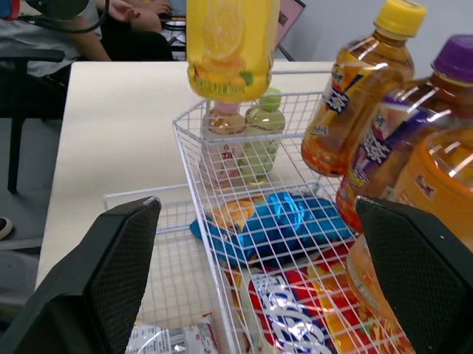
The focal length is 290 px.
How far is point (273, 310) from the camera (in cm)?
29.8
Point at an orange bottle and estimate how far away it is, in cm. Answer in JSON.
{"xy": [375, 63], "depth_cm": 23.4}
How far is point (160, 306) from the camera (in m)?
0.35
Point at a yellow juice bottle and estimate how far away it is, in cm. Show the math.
Position in the image: (230, 32)
Opposite edges: (187, 51), (272, 51)
Size in pixels = 272 - 187 = 85 px
Real size ~ 6.9 cm
Depth = focal length * real size / size in pixels = 290 * 6.9 / 85 = 23.5 cm
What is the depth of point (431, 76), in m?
0.19
